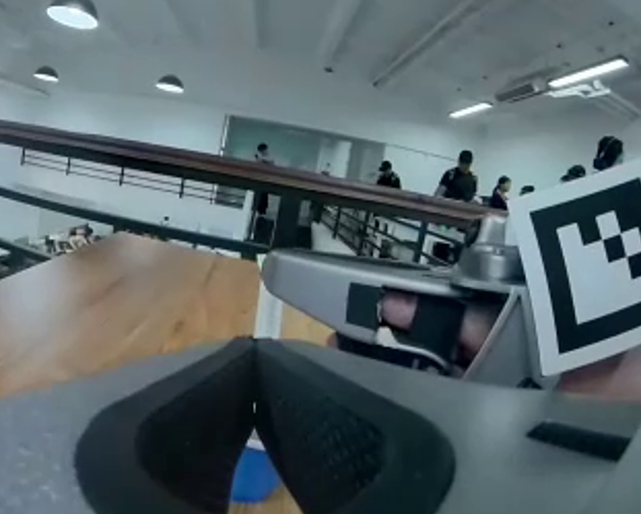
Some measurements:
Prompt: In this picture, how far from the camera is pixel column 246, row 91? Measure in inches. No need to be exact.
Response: About 230 inches.

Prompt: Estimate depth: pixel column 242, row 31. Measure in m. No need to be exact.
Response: About 4.78 metres.

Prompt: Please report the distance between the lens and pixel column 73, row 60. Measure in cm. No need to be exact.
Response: About 470 centimetres.

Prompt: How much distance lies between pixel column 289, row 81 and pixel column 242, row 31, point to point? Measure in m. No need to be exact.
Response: About 1.49 metres.

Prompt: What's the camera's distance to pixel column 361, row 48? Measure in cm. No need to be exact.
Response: About 506 centimetres.

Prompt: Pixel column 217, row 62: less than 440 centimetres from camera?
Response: No.

